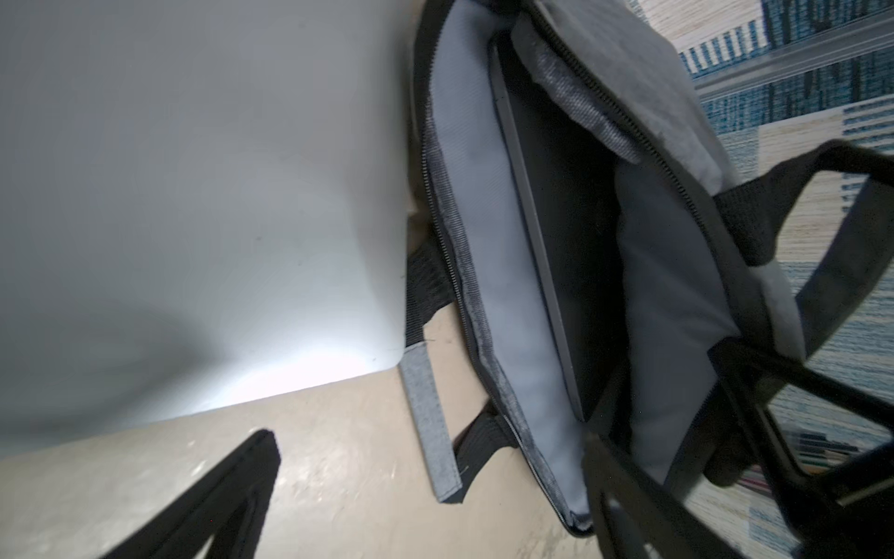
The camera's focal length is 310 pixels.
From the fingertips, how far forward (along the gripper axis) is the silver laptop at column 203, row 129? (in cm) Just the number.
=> 6
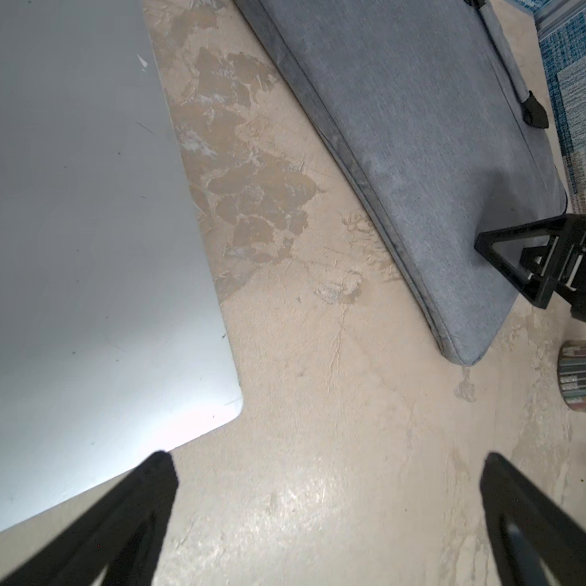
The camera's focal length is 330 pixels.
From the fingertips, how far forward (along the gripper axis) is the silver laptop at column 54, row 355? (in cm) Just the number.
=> 6
